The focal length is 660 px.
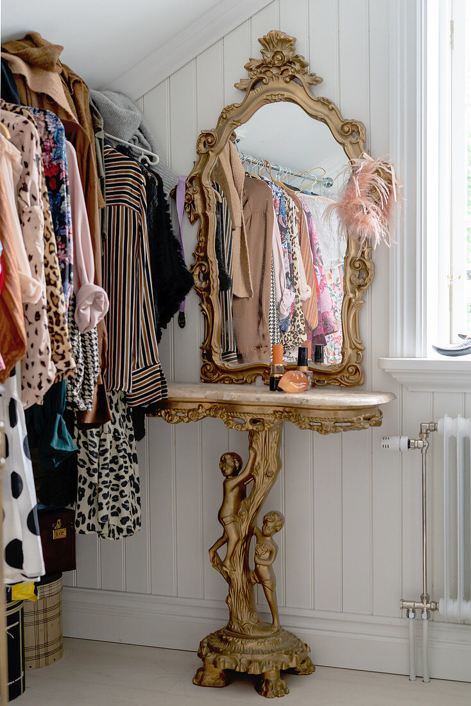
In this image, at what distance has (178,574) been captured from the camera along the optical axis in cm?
257

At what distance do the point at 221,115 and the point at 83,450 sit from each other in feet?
4.33

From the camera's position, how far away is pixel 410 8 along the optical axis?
224 cm

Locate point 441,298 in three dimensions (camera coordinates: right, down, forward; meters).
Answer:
(0.75, -0.20, 2.42)

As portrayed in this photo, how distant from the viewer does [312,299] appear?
93.4 inches

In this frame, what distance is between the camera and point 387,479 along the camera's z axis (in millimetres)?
2334

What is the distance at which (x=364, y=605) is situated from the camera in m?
2.36

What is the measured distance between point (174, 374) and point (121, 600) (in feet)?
3.04

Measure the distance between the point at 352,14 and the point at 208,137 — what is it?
0.66 metres

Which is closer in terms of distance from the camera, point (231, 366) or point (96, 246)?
point (96, 246)

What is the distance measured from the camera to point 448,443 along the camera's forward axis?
7.19 feet

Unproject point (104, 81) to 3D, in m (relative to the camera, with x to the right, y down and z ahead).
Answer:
(-0.51, -1.05, 2.55)

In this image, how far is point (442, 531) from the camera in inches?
89.7

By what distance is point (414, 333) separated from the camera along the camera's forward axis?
228cm

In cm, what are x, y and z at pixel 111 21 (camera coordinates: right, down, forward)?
(-42, -113, 225)

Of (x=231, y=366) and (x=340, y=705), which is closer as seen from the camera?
(x=340, y=705)

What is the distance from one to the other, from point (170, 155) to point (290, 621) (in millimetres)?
1815

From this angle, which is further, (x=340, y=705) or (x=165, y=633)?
(x=165, y=633)

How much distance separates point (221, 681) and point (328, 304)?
1332 millimetres

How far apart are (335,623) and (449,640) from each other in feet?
1.28

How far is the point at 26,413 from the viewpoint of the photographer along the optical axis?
1.88m
